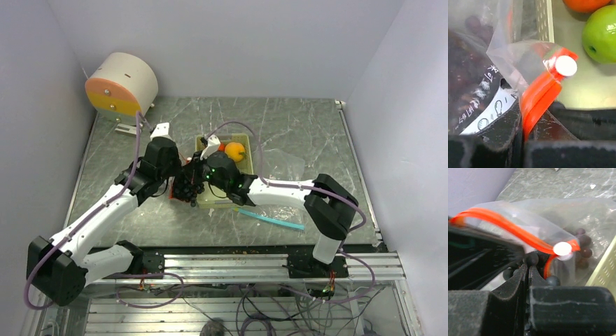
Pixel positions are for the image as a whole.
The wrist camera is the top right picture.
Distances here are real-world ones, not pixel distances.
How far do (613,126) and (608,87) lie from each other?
0.230 meters

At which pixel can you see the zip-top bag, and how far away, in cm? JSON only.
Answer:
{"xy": [478, 1], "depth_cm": 31.2}

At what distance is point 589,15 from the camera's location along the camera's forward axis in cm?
34.8

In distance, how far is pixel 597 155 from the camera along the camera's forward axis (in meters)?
0.035

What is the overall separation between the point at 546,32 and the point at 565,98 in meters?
0.114

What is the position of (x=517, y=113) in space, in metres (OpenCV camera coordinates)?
(-0.007, 0.014, 0.115)

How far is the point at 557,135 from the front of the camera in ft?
0.283

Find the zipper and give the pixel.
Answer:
[541, 93]

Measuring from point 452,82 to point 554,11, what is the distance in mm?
177

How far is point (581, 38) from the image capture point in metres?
0.345

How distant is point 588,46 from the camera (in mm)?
308

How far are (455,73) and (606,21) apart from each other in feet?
0.624

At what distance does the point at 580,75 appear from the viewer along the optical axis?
1.128 feet

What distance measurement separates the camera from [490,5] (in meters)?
0.316

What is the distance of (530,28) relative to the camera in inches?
13.00

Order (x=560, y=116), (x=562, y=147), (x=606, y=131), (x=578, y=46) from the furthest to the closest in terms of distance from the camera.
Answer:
(x=578, y=46) → (x=560, y=116) → (x=606, y=131) → (x=562, y=147)

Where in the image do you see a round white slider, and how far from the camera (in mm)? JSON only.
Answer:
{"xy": [565, 65], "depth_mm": 167}

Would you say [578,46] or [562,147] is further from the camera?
[578,46]

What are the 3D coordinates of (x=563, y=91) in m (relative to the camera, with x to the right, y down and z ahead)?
(0.046, 0.010, 0.338)

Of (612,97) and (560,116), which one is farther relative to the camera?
(612,97)

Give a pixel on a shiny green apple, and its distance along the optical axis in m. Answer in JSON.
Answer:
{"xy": [613, 33], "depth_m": 0.282}
